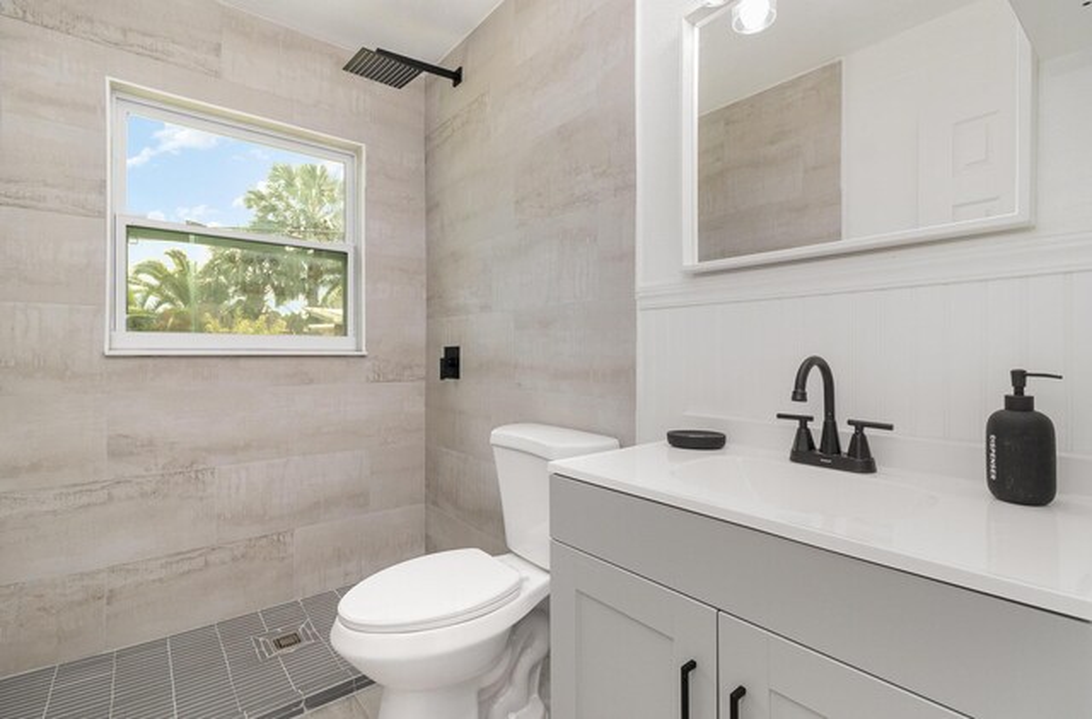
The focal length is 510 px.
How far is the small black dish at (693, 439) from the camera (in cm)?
122.7
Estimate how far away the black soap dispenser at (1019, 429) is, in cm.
77.6
